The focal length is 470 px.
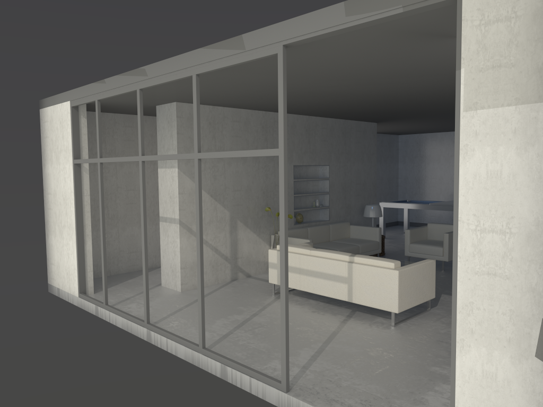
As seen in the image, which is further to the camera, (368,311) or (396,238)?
(396,238)

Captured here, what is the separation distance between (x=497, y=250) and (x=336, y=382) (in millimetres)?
1818

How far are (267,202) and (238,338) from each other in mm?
3099

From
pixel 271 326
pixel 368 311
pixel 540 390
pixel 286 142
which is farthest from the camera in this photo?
pixel 368 311

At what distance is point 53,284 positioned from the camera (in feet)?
22.0

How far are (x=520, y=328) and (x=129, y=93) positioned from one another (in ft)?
14.9

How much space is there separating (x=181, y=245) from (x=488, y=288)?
178 inches

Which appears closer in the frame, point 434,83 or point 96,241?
point 434,83

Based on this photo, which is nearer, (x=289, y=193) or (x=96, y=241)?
(x=96, y=241)

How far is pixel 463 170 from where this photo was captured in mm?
2374

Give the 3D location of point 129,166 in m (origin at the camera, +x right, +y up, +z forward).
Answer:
(-2.25, 0.58, 7.43)

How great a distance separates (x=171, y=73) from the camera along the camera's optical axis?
13.8ft

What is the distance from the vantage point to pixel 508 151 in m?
2.22

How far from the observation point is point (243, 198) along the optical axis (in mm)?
6960

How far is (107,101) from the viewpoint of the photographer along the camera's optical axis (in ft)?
19.5

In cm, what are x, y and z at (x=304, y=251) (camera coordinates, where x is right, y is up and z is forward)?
(40, -59, 568)

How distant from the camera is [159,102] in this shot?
239 inches

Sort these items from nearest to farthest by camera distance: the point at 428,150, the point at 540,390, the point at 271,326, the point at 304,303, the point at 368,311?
the point at 540,390 → the point at 271,326 → the point at 368,311 → the point at 304,303 → the point at 428,150

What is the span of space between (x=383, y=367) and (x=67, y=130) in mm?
4697

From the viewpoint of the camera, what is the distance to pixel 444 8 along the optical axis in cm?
260

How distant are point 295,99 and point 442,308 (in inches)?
122

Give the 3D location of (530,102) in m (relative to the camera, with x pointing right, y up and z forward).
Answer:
(1.18, 0.46, 2.14)

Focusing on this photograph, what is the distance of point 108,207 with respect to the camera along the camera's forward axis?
7.23m
